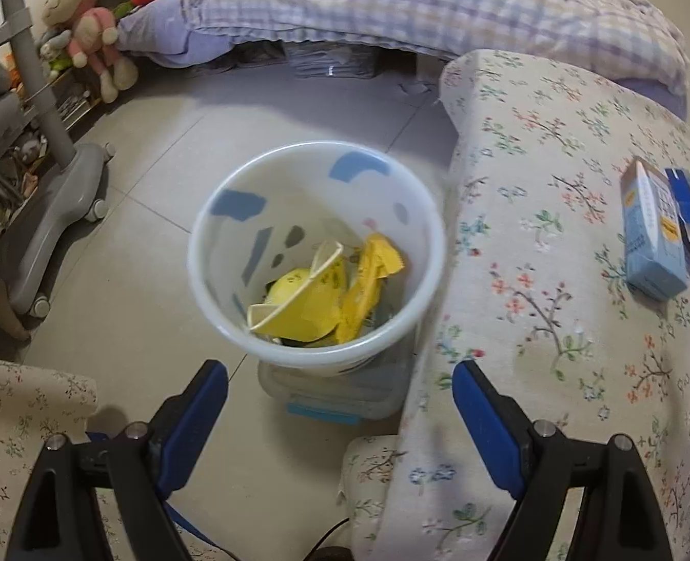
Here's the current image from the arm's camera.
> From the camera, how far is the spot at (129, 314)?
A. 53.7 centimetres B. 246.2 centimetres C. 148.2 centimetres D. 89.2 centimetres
A
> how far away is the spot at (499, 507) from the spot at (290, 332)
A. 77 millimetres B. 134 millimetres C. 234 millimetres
C
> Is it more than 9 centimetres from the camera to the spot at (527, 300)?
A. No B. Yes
B
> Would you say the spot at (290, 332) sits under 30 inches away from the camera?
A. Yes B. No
A
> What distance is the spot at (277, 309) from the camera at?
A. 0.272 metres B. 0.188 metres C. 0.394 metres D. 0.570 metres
A
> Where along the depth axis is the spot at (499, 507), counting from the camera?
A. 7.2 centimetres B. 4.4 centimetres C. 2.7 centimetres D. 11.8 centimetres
D
